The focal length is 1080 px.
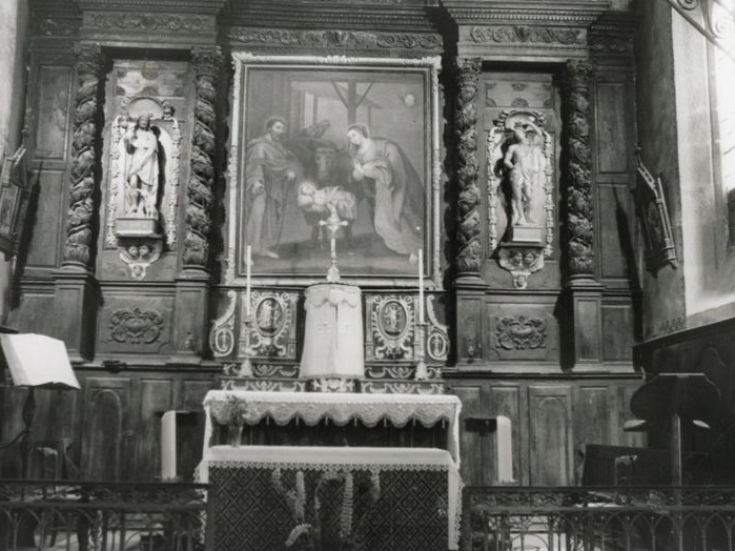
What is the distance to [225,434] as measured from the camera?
7606 mm

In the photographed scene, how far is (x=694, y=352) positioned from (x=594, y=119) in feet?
9.49

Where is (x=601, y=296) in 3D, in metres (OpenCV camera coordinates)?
(2.26, 0.20, 10.40)

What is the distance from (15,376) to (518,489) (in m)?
3.89

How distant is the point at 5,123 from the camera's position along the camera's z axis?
33.3ft

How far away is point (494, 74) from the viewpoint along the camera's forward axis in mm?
10966

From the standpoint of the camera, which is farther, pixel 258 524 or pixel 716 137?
pixel 716 137

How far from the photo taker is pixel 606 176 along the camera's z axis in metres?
10.8

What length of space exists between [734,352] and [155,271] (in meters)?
5.38

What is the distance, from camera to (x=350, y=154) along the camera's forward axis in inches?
418

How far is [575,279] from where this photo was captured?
1031 cm

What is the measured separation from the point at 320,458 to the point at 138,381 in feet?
14.8

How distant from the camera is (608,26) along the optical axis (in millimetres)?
10982

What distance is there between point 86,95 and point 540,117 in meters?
4.50

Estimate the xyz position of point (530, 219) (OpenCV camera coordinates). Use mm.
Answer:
(1593, -550, 10532)

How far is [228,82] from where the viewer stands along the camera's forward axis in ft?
35.6

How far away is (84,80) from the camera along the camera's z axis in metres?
10.5

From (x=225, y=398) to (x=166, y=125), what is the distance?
4.18 meters

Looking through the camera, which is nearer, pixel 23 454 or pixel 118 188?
pixel 23 454

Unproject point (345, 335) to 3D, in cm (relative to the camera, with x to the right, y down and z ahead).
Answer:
(-18, 50, 902)

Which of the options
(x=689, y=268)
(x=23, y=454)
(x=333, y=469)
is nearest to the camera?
(x=333, y=469)

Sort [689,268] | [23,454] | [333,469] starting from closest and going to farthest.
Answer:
[333,469]
[23,454]
[689,268]
